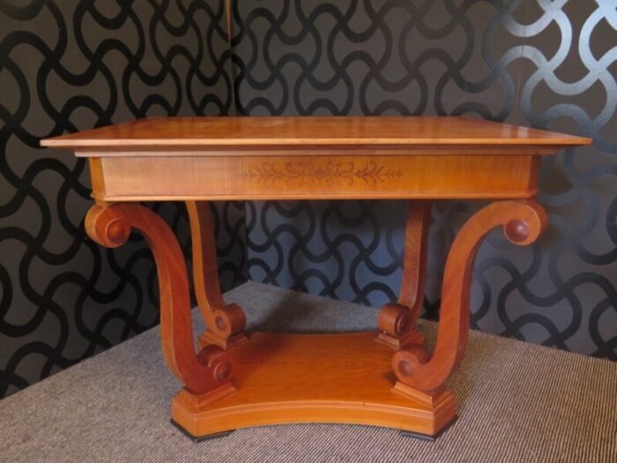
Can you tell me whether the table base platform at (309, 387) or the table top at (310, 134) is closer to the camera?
table top
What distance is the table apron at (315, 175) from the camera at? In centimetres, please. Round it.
186
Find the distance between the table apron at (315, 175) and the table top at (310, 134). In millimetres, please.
94
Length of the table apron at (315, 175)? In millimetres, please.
1012
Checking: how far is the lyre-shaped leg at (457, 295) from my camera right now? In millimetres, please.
2000
